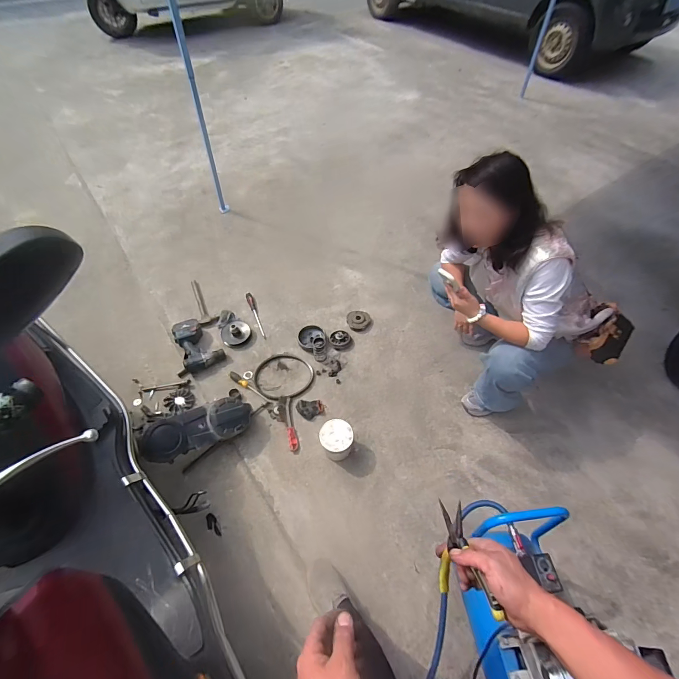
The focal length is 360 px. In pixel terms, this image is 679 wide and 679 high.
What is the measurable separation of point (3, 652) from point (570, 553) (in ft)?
4.396

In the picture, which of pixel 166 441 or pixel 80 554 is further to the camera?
pixel 166 441

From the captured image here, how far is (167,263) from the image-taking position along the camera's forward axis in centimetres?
175.3

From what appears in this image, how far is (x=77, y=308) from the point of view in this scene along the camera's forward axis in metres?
1.632

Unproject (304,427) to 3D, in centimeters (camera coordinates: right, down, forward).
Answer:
(-13.1, 32.8, 133.1)

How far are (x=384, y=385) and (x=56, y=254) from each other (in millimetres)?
1210

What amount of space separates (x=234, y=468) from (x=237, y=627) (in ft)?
1.454

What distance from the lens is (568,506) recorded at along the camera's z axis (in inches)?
46.56

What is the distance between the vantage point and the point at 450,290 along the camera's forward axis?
1.055 m

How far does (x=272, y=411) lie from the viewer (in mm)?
1358

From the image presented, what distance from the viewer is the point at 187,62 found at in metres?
1.510

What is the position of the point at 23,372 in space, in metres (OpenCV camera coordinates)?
(-0.758, 0.080, 0.854)

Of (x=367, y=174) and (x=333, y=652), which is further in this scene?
(x=367, y=174)

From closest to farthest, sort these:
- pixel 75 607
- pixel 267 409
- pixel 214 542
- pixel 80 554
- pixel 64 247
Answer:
1. pixel 64 247
2. pixel 75 607
3. pixel 80 554
4. pixel 214 542
5. pixel 267 409

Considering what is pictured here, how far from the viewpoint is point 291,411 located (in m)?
1.363

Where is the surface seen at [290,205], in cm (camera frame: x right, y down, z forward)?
(-27.9, -76.5, 203.2)

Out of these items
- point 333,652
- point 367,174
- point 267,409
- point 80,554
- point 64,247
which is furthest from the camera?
point 367,174

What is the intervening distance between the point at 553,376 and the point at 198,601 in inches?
53.36

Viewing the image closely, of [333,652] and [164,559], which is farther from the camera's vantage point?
[164,559]

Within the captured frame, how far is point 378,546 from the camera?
44.79 inches

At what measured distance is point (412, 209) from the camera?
75.32 inches

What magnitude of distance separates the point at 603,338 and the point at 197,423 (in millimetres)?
1330

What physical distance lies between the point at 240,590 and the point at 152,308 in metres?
1.226
